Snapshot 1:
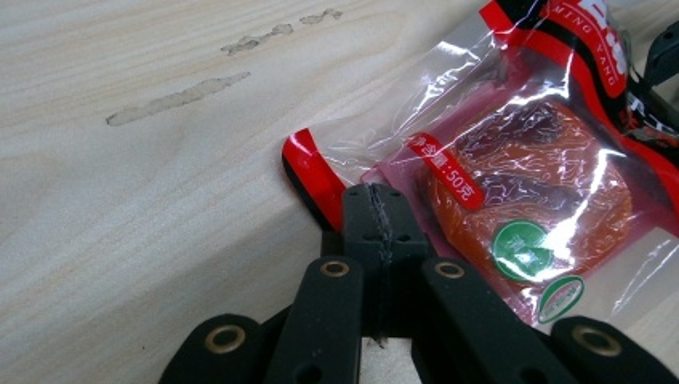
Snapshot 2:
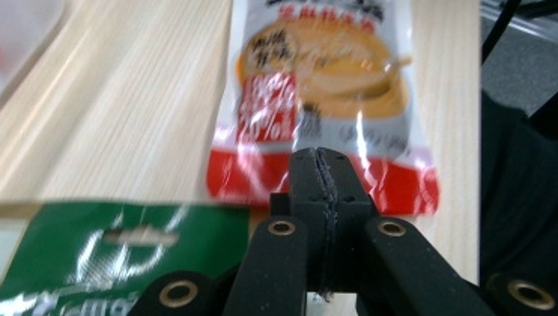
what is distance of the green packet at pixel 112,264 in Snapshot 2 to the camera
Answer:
I'd estimate 10.7cm.
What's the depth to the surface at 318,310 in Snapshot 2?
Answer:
Close to 11.5cm.
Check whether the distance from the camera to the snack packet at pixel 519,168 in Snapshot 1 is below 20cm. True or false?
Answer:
True.
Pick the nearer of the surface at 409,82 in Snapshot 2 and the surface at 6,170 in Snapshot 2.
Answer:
The closer one is the surface at 6,170 in Snapshot 2.
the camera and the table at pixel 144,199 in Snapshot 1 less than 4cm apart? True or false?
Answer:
False.
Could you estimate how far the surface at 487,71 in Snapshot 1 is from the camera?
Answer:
Estimated at 11.2cm.
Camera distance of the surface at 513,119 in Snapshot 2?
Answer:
I'd estimate 24.9cm.
